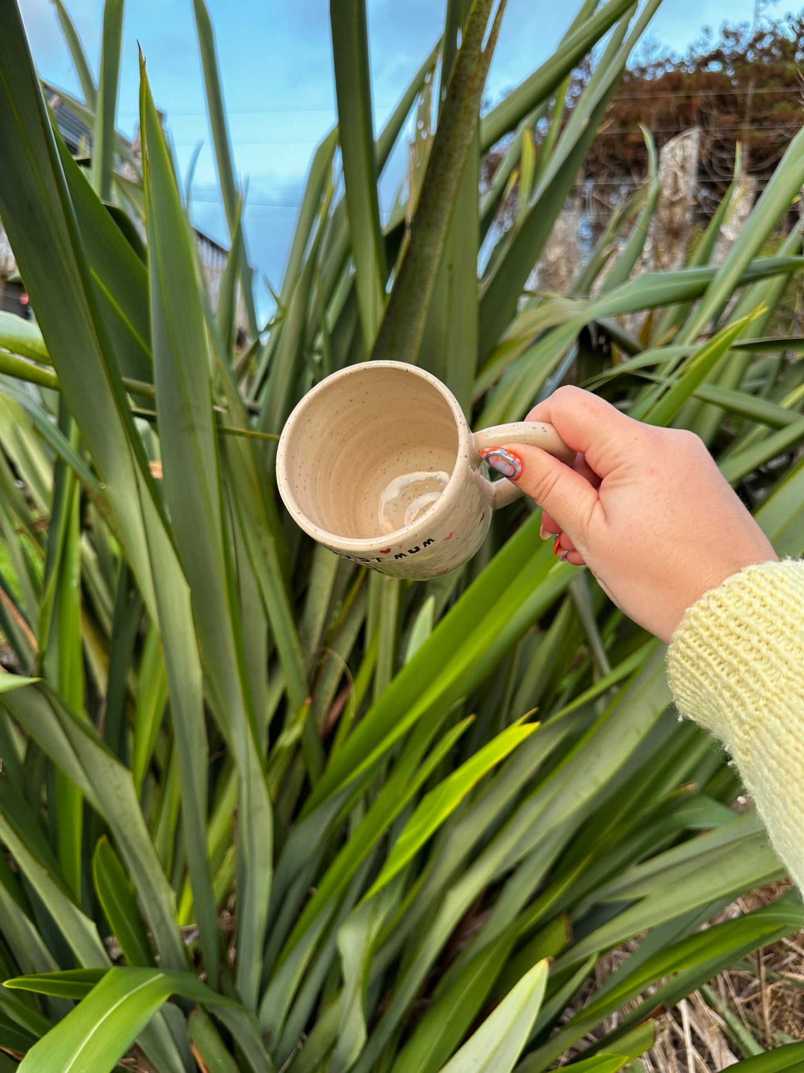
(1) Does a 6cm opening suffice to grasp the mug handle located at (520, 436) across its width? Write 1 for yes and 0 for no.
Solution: 1
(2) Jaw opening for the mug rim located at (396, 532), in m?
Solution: 0.078m
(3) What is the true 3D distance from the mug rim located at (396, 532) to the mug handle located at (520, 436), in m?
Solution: 0.073m
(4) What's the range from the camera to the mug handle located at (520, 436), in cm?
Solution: 38.0cm
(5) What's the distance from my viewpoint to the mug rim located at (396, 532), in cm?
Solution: 34.5cm
